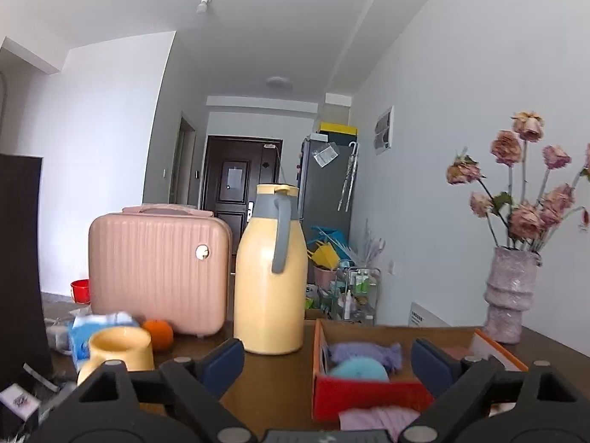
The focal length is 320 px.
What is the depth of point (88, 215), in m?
2.290
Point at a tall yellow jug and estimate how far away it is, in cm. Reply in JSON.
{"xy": [272, 251], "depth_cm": 53.8}
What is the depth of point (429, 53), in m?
1.607
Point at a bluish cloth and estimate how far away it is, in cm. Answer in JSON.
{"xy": [388, 357], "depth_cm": 53.6}
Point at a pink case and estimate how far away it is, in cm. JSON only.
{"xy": [147, 270], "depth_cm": 53.9}
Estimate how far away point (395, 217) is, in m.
2.131
